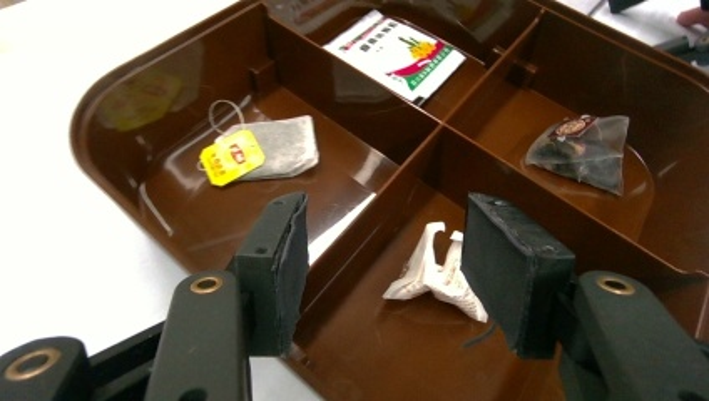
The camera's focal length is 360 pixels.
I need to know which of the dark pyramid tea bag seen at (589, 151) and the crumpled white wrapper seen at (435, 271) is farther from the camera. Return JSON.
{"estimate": "dark pyramid tea bag"}
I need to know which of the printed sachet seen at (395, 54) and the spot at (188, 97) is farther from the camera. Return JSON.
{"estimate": "printed sachet seen at (395, 54)"}
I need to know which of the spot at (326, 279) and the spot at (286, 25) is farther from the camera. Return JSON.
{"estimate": "spot at (286, 25)"}
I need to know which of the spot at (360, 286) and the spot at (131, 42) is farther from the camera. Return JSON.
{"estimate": "spot at (131, 42)"}
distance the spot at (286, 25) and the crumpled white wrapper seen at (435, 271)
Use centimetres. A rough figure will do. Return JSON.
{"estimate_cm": 16}
